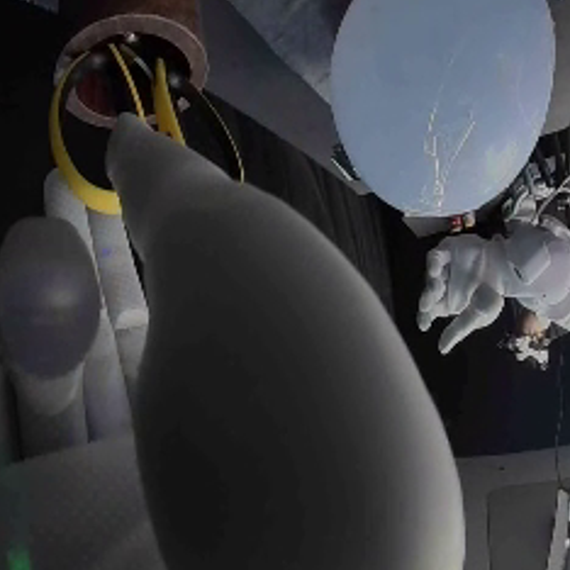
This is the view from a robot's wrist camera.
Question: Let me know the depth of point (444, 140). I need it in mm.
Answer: 211

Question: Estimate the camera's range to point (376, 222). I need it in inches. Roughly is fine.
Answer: 102

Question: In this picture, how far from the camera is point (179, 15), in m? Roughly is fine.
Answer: 0.13

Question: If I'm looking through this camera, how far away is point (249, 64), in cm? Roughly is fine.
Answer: 33

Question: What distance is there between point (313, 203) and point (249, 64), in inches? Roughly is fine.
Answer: 42

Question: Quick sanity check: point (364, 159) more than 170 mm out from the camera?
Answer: yep

